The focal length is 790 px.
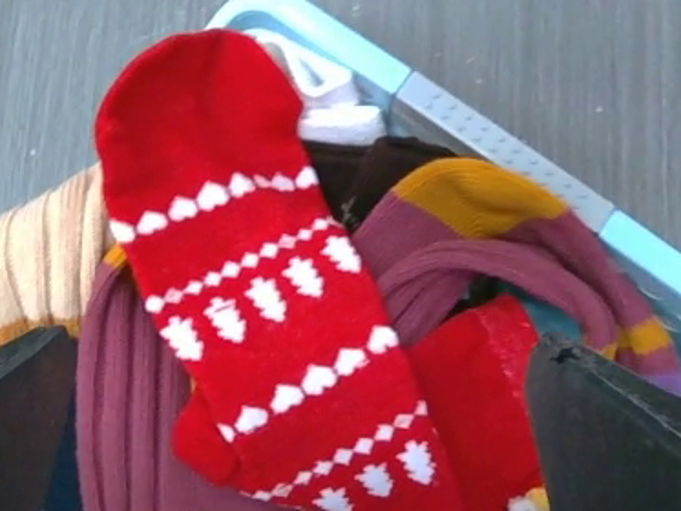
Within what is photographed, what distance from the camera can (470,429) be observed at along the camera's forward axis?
10.02 inches

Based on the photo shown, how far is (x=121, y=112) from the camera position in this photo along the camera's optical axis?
0.741 feet

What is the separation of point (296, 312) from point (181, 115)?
7.1 cm

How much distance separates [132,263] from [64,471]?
0.067m

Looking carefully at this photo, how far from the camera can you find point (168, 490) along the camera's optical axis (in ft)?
0.764

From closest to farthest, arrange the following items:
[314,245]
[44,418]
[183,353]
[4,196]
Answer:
[44,418]
[183,353]
[314,245]
[4,196]

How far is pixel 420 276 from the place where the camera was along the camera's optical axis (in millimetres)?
257

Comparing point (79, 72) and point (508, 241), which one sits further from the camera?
point (79, 72)

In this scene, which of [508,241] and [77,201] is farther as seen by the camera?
[508,241]

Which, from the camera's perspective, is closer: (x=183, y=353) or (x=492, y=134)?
(x=183, y=353)

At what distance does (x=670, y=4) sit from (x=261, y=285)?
23.4 cm

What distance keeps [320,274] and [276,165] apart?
0.047 metres

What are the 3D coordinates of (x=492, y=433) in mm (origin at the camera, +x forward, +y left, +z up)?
(259, -49, -58)

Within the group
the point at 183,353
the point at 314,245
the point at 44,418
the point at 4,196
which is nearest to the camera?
the point at 44,418

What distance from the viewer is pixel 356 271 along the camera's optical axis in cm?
24.9

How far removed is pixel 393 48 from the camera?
0.350m

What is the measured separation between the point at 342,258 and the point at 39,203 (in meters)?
0.096

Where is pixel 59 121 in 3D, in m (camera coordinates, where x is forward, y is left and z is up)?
(0.346, 0.125, 0.060)

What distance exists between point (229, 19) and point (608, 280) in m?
0.151

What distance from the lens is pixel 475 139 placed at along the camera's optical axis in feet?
0.842

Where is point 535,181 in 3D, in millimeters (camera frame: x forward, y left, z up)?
(254, -62, 23)

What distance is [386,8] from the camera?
35.3 cm

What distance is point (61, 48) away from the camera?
0.351m
